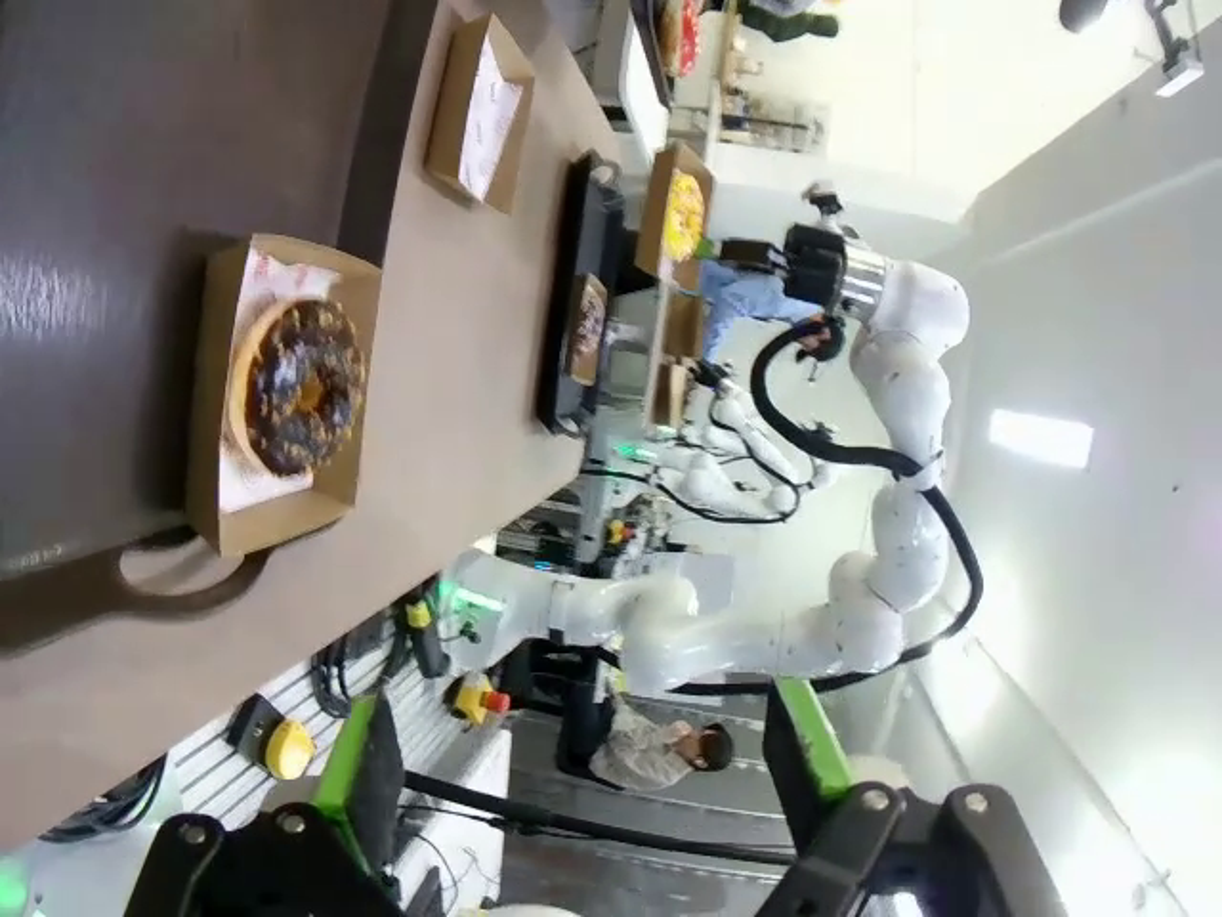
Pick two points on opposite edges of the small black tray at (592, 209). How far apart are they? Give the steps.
Physical size ≈ 40.2 cm
Edges: (564, 435), (601, 156)
Apparent size = √((601 - 564)² + (435 - 156)²) = 281 px
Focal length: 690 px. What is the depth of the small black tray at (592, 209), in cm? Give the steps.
Distance = focal length × physical size / apparent size = 690 × 40.2 / 281 = 98.7 cm
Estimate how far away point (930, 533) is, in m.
0.814
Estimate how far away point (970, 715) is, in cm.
309.2
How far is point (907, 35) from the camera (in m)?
3.436
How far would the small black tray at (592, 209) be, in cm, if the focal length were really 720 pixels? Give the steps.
Distance = focal length × physical size / apparent size = 720 × 40.2 / 281 = 103.0 cm
